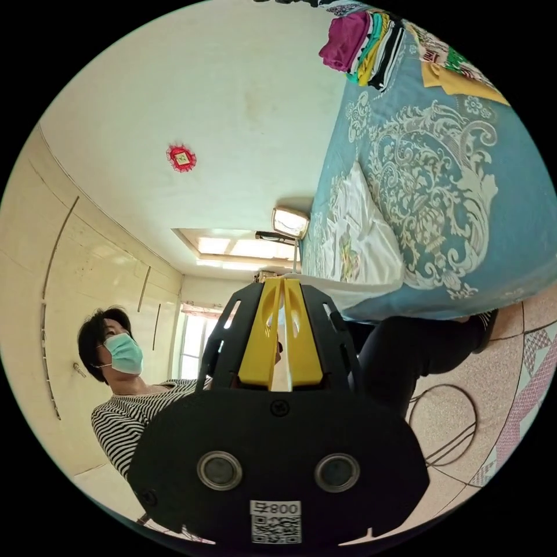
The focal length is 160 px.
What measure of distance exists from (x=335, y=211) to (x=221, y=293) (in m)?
3.823

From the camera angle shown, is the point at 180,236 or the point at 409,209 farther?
the point at 180,236

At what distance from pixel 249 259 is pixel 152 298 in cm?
245.3

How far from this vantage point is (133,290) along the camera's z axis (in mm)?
2483

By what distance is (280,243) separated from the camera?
2485mm

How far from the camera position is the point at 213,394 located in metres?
0.047

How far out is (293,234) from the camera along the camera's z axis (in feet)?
6.184

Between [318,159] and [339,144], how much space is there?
37.7cm

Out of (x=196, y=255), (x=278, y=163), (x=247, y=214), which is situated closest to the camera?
(x=278, y=163)

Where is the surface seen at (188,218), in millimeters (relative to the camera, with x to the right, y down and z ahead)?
(-1207, -845, 1847)

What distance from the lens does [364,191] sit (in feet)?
1.486

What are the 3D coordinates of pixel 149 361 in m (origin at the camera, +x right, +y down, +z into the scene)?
(-3.108, 1.870, 2.881)

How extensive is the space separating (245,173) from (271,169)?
9.19 inches

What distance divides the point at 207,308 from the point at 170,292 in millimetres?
1100

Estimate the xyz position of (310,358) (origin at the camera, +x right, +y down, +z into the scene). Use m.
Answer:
(0.013, 0.033, 0.067)

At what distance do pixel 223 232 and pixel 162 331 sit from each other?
314.1 cm

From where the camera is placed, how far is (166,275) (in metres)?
3.502

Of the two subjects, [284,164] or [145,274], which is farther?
[145,274]

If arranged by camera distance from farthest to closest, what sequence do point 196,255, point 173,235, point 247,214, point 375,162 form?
point 196,255, point 173,235, point 247,214, point 375,162

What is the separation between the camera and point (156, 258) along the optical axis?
3.086 m

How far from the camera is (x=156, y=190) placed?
131.6 centimetres

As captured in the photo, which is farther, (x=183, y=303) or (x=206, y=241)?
(x=183, y=303)

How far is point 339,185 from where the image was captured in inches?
28.72
